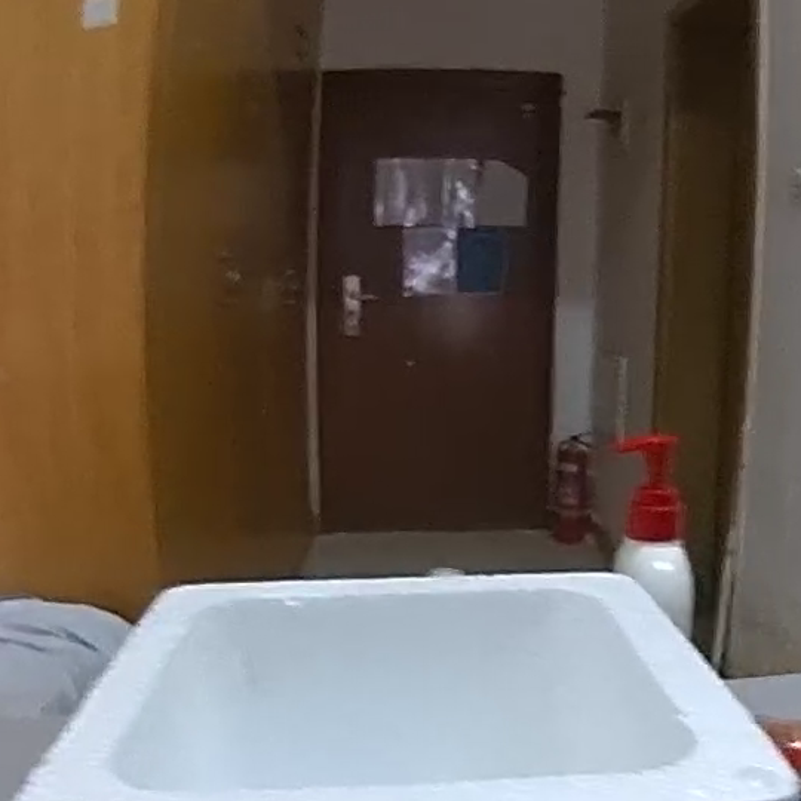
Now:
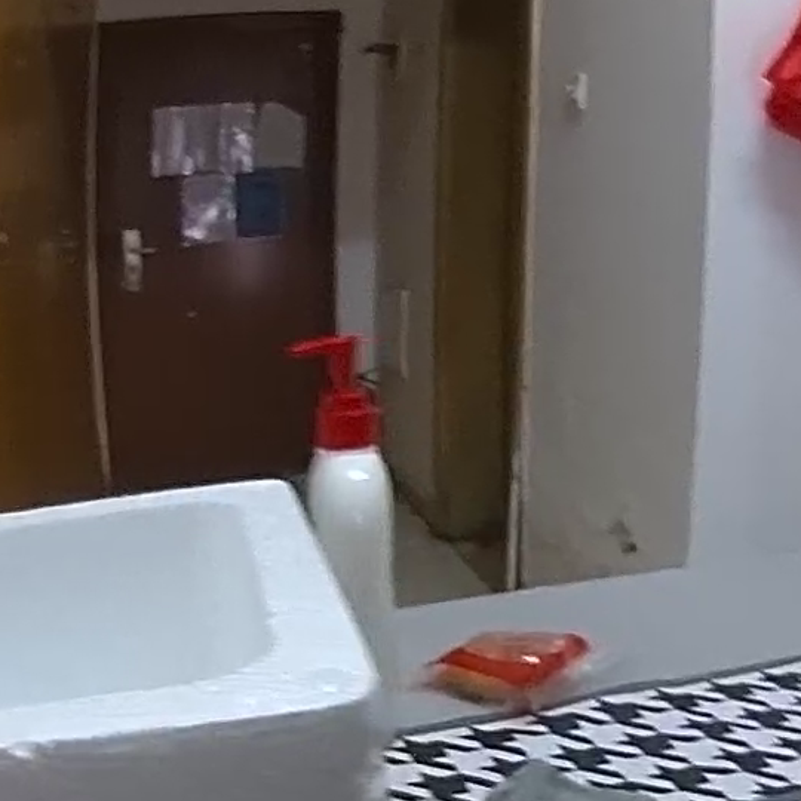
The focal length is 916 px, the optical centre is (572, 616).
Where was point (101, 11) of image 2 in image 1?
[324, 59]
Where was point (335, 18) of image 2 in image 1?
[557, 81]
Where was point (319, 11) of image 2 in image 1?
[541, 73]
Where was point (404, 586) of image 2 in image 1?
hidden
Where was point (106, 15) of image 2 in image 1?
[328, 63]
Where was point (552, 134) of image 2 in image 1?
[780, 214]
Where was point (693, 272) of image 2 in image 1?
out of view
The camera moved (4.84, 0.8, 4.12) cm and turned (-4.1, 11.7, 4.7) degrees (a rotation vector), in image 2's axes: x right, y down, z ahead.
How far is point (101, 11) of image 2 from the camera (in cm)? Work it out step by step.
Match in image 1: (324, 59)
Lens distortion: too large to triangulate
Depth by eye ~ 276.0 cm
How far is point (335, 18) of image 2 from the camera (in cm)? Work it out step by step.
Match in image 1: (557, 81)
Lens distortion: too large to triangulate
Depth by eye ~ 315.1 cm
